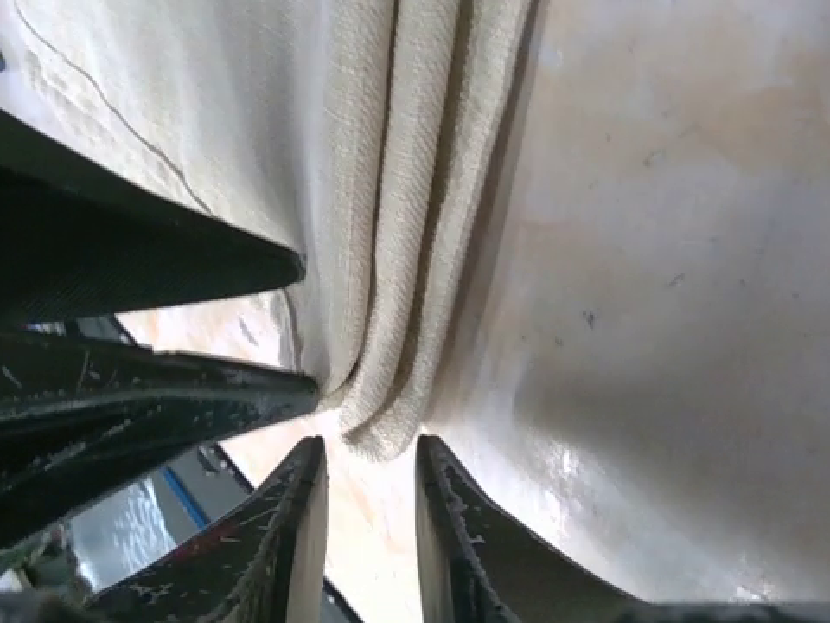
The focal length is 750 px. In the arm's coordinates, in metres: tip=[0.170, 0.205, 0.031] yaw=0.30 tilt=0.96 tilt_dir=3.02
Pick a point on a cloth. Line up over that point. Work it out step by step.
Cloth: at (265, 64)
Where the gripper would land: (457, 411)
Offset right in the picture ≈ -0.066 m
Offset up in the picture ≈ 0.062 m
Picture right, in the arm's axes = (cos(yaw), sin(yaw)) = (cos(0.30), sin(0.30)) = (0.955, 0.296)
Picture up, in the arm's axes = (-sin(yaw), cos(yaw)) = (-0.296, 0.955)
Move = offset right · picture right + offset up · picture up = -0.066 · (0.955, 0.296) + 0.062 · (-0.296, 0.955) = (-0.081, 0.040) m
Goal = tip + move = (0.170, 0.205) + (-0.081, 0.040) = (0.089, 0.245) m
Length of the move = √((-0.081)² + 0.040²) = 0.090 m
Already lined up (within 0.02 m)? 0.090 ≥ 0.02, so no
